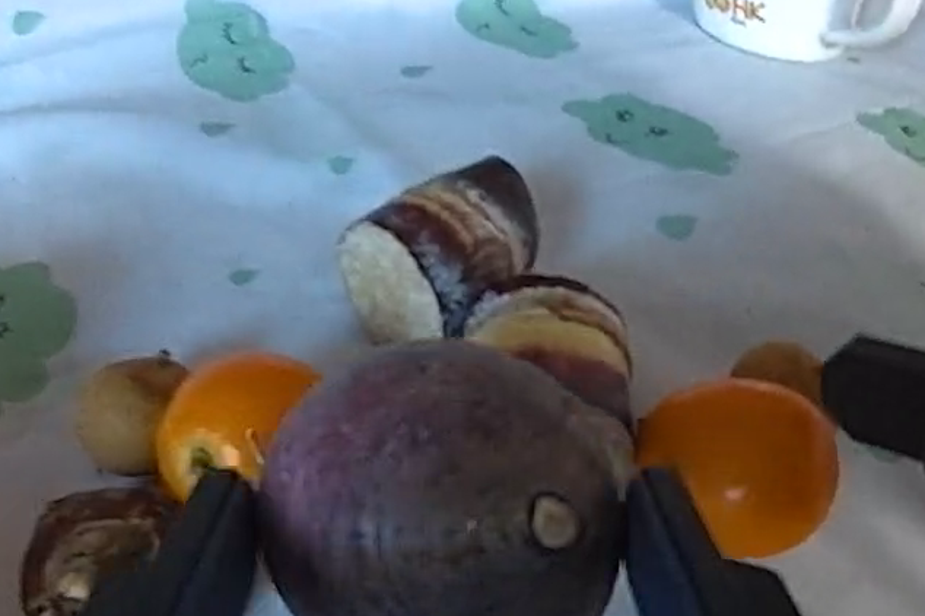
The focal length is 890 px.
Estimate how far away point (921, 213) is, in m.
0.267
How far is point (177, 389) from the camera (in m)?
0.180
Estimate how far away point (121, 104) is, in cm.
31.4
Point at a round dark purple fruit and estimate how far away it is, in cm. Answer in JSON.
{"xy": [444, 524], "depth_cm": 9.9}
